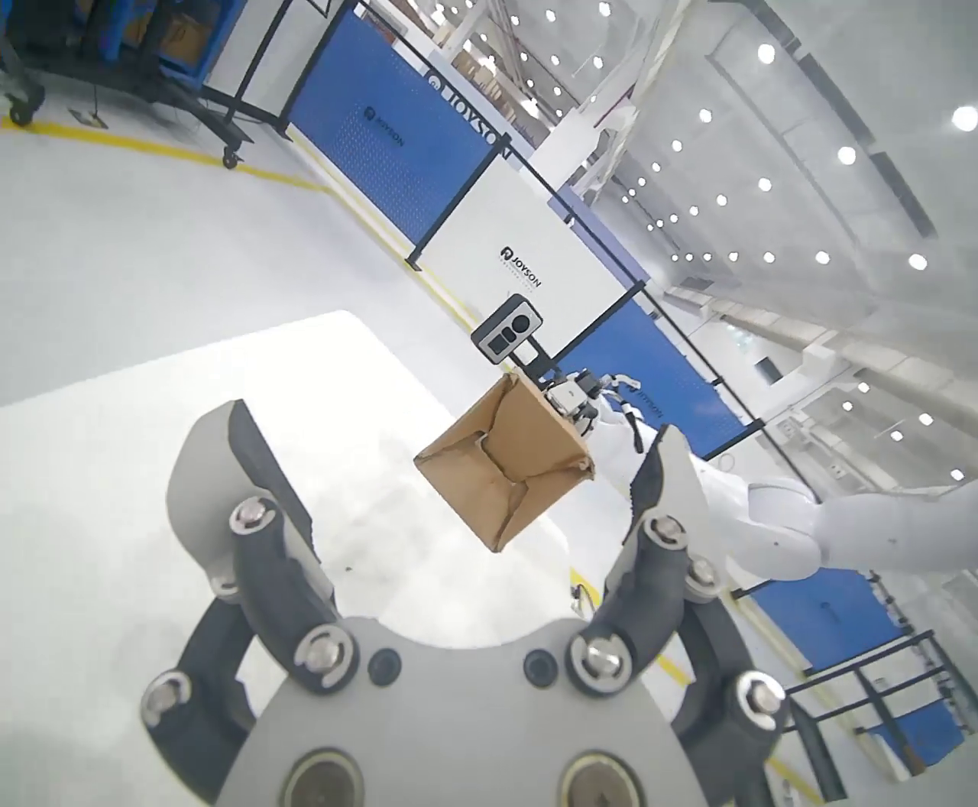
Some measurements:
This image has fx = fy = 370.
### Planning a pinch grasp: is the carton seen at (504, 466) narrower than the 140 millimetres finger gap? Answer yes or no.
yes

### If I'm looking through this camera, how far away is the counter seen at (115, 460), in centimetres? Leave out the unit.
25.3

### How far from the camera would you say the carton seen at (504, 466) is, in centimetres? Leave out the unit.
23.7

